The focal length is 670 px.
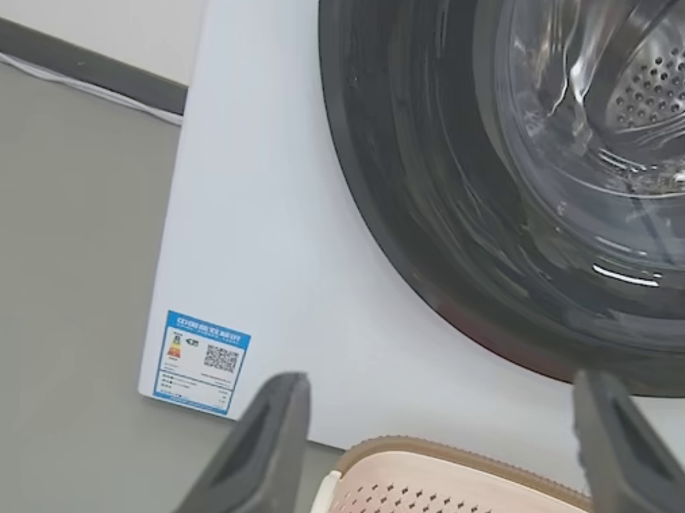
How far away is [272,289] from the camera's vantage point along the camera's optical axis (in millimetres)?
528

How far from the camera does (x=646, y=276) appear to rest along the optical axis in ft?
1.496

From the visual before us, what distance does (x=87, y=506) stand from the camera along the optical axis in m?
0.557

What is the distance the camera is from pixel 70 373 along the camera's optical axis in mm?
650

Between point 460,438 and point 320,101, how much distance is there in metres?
0.344

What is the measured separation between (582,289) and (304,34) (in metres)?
0.255

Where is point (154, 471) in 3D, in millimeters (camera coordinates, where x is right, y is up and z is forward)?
(-162, -188, 594)

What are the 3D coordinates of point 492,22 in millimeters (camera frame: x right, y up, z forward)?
(89, 140, 393)

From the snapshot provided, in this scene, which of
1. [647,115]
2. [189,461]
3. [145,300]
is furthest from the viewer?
[145,300]

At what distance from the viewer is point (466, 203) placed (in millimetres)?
439

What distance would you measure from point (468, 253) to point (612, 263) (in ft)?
0.356

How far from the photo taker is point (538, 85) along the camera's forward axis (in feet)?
1.400

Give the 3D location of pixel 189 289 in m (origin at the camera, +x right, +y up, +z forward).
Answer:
(-0.118, -0.027, 0.541)

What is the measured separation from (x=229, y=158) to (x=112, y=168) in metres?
0.487

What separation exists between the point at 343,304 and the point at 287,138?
144mm

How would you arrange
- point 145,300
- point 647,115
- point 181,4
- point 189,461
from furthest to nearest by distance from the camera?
point 181,4 > point 145,300 > point 189,461 > point 647,115

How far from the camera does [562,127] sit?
1.448ft

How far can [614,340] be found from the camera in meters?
0.473

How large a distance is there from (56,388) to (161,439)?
10.5cm

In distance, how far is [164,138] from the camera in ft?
3.215

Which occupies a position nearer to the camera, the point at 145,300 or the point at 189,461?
the point at 189,461

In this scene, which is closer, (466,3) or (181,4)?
(466,3)
